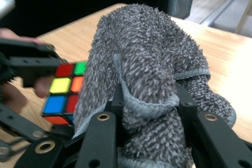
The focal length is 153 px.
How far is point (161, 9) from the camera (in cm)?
137.1
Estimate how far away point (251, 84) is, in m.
0.28
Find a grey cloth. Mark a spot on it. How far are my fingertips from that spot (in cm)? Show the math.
Where the fingertips would meet: pixel (147, 92), depth: about 11.2 cm
Grey cloth: pixel (145, 70), depth: about 7.4 cm
Forward = object depth - fingertip depth = 7.4 - 11.2 = -3.8 cm
Right of the fingertips: about -0.4 cm
Down from the fingertips: about -1.3 cm
Total distance = sqrt(forward^2 + right^2 + down^2) = sqrt((-3.8)^2 + (-0.4)^2 + (-1.3)^2) = 4.0 cm
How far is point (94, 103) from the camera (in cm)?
8.5
